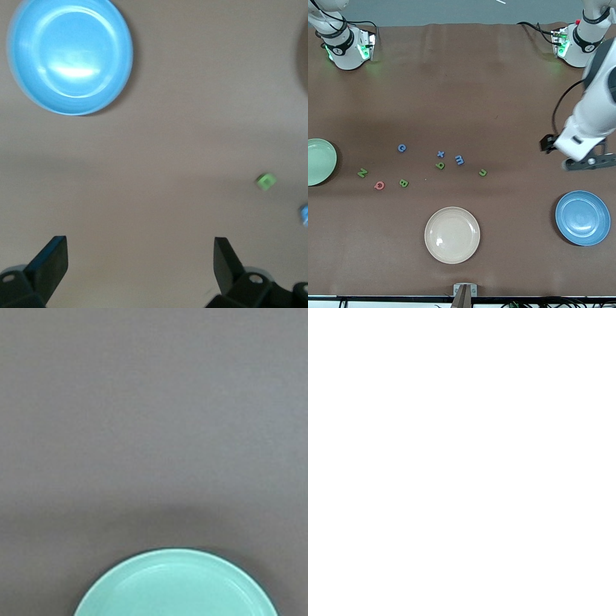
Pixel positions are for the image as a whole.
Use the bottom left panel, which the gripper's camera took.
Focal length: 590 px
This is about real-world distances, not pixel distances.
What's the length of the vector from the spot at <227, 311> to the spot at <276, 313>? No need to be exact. ~45 millimetres
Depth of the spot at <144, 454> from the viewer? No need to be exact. ~553 millimetres
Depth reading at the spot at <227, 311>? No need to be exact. ~544 millimetres
